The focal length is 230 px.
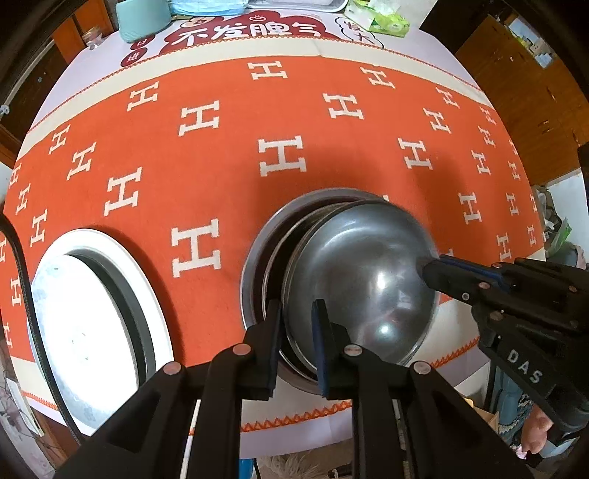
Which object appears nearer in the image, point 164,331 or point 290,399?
point 164,331

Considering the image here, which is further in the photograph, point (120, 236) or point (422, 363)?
point (120, 236)

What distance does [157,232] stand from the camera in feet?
0.600

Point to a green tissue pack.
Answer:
(379, 18)

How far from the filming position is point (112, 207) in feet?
0.582

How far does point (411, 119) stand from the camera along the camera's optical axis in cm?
25.4

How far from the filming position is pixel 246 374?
0.068 m

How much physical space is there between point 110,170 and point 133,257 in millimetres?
112

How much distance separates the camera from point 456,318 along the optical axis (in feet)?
0.703

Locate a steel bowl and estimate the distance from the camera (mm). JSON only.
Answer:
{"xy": [361, 279], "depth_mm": 133}

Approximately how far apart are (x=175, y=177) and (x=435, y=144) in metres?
0.336

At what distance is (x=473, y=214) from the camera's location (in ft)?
0.803

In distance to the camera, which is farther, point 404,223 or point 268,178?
point 268,178

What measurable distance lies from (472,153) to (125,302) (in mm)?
510

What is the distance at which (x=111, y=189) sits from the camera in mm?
180

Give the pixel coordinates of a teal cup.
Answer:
(141, 16)

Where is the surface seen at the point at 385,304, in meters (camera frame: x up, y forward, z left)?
(-0.036, 0.135, -0.060)

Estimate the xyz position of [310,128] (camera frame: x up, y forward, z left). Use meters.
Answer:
(0.133, 0.224, -0.020)

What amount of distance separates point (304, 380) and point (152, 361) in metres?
0.130

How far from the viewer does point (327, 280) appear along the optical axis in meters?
0.127
